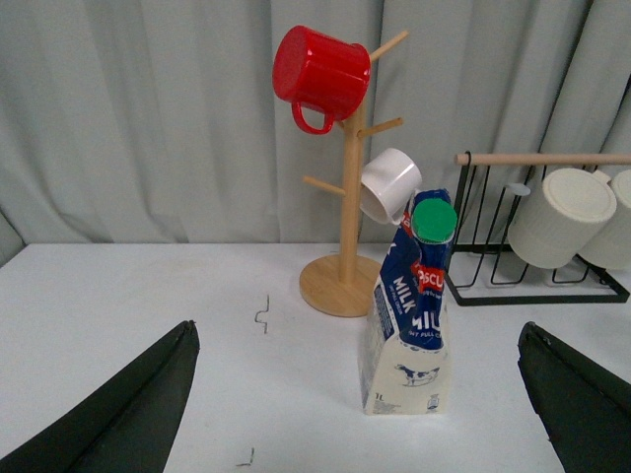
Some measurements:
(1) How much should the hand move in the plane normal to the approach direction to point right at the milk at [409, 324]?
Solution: 2.4 inches right, 5.1 inches down.
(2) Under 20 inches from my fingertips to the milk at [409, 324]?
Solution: Yes.
